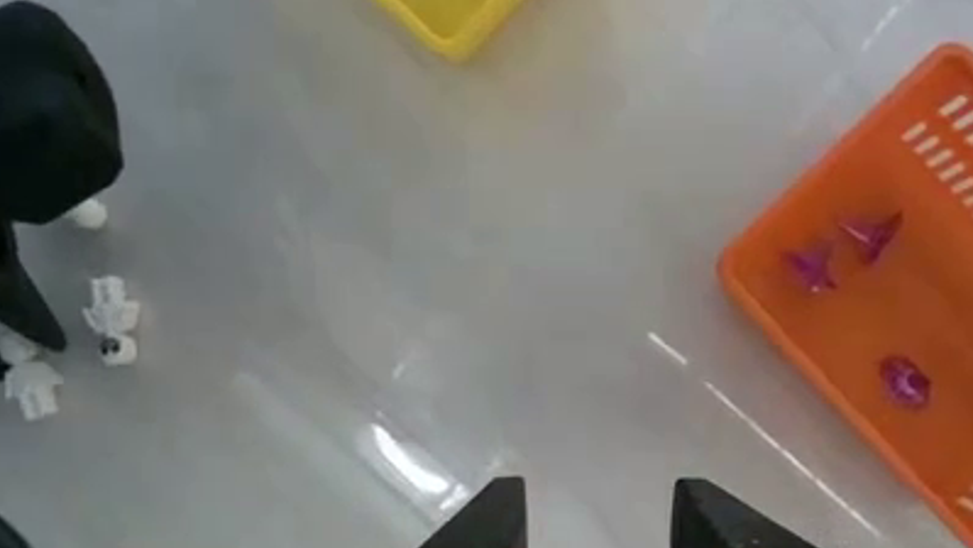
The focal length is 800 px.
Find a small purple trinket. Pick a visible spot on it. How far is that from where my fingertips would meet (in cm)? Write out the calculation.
Where the fingertips would meet: at (617, 527), depth: about 10.9 cm
Small purple trinket: at (908, 385), depth: about 31.9 cm
Ahead = object depth - fingertip depth = 31.9 - 10.9 = 21.0 cm
Right of the fingertips: about 13.8 cm
Down from the fingertips: about -2.1 cm
Straight-line distance = sqrt(ahead^2 + right^2 + down^2) = sqrt(21.0^2 + 13.8^2 + (-2.1)^2) = 25.2 cm
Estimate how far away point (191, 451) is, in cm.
32.4
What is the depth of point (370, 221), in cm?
32.0
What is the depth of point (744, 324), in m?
0.322
